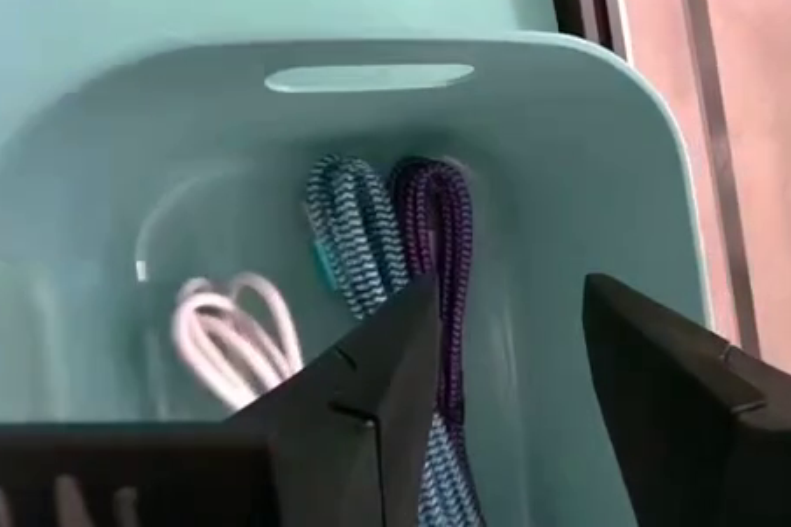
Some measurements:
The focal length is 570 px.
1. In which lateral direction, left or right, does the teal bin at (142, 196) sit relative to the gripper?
left
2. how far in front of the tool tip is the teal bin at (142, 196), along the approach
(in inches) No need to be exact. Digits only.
2
